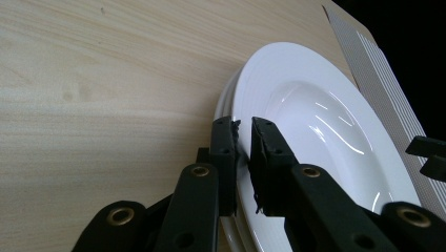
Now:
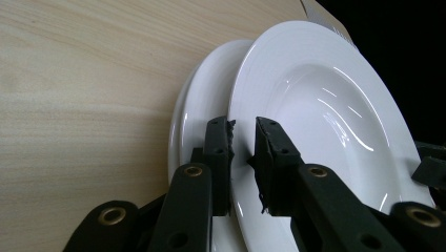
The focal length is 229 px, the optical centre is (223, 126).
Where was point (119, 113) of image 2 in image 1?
[165, 118]
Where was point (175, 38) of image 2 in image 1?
[208, 50]
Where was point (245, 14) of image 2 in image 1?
[270, 24]
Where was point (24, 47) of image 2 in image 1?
[94, 64]
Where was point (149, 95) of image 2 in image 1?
[188, 102]
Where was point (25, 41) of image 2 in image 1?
[94, 59]
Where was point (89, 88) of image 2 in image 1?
[141, 97]
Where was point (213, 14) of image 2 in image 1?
[240, 26]
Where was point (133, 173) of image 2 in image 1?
[177, 169]
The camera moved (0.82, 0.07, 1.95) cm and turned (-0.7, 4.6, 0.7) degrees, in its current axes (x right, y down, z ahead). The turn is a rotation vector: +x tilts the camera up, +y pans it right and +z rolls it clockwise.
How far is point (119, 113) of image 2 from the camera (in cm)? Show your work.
Same point in image 1: (165, 118)
Lens distortion: small
Corrected for the turn = (165, 118) rotated by (0.7, -4.6, -0.7) degrees = (145, 116)
Parallax in x = 145 − 119 = 26 px
Pixels from centre = 145 − 223 = -78 px
Depth = (focal length × move right − pixels from centre × move ahead) ÷ parallax = (229 × 0.82 − (-78) × 1.95) ÷ 26 = (187.78 − (-152.1)) ÷ 26 = 339.88 ÷ 26 = 13.1 cm
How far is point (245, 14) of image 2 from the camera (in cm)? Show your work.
Same point in image 1: (270, 24)
Lens distortion: small
Corrected for the turn = (270, 24) rotated by (0.7, -4.6, -0.7) degrees = (250, 22)
Parallax in y = 22 − 14 = 8 px, too small to triangulate
Estimated depth ≈ 28.7 cm
